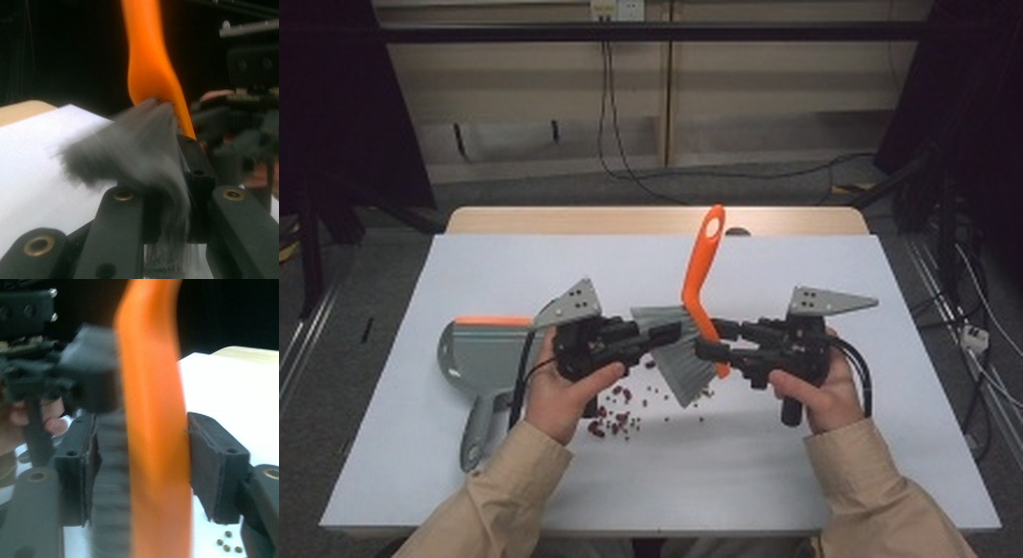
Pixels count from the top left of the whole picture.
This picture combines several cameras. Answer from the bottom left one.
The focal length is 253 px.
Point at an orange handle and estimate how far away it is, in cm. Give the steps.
Location: (152, 395)
Edges: (127, 419), (186, 417)
Size in the image = sqrt((186 - 127)**2 + (419 - 417)**2) = 59 px
Actual size ~ 2.0 cm
Depth = focal length * actual size / size in the image = 253 * 2.0 / 59 = 8.6 cm
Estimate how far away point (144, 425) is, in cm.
7.8
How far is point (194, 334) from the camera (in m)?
1.168
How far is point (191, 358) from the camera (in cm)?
59.3
